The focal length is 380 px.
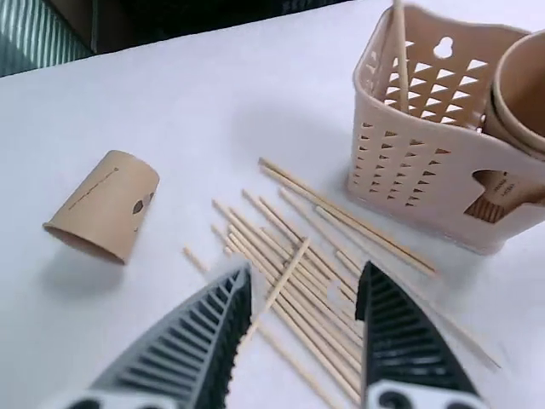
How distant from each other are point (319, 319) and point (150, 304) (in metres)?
0.148

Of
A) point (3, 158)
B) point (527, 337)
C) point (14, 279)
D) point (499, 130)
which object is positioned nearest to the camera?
point (499, 130)

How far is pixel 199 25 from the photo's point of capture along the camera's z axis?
0.754m

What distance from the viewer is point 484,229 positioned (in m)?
0.294

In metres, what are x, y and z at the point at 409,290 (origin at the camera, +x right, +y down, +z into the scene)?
(0.112, 0.070, 0.318)

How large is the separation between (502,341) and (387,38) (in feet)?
0.786

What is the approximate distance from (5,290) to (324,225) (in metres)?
0.303

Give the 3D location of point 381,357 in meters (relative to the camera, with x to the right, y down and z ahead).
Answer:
(0.024, 0.034, 0.087)

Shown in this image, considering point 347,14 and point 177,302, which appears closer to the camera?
point 177,302

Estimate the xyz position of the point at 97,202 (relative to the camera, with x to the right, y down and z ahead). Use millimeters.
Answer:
(-142, -2, 312)

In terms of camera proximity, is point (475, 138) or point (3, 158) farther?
point (3, 158)

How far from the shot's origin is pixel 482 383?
11.33 inches

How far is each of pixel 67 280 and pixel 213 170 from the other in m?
0.168

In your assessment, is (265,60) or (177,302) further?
(265,60)

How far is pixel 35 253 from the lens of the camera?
37.1 centimetres

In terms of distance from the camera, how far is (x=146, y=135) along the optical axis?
0.406 m

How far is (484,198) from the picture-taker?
10.14 inches

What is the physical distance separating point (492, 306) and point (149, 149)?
0.345m

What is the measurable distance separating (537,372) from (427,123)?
220 mm

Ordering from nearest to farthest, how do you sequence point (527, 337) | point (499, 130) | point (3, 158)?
point (499, 130)
point (527, 337)
point (3, 158)

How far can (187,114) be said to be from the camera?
41.0 cm

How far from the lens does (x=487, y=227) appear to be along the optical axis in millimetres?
289

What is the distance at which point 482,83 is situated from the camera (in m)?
0.251
